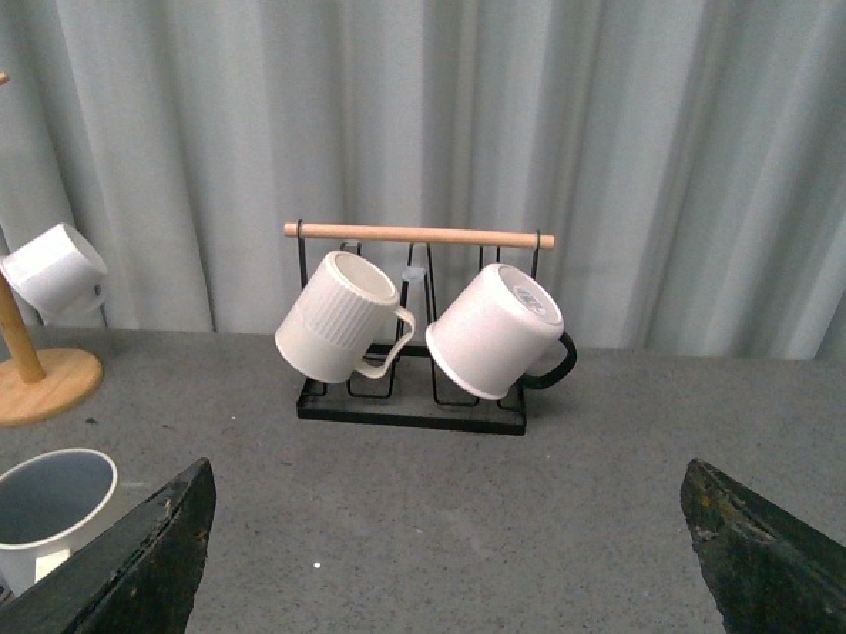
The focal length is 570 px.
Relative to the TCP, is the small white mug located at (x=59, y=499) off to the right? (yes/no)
No
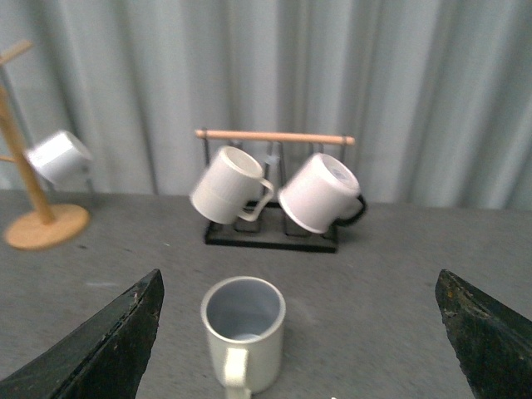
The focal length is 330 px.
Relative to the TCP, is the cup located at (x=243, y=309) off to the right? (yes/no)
No
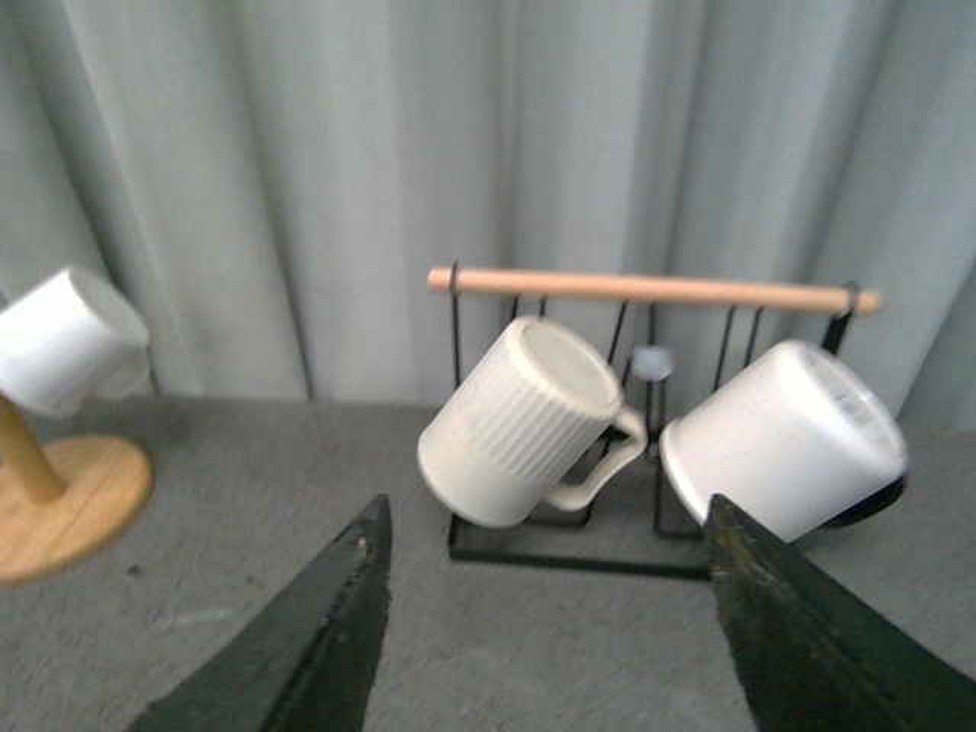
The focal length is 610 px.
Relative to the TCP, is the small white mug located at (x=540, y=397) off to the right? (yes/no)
Yes
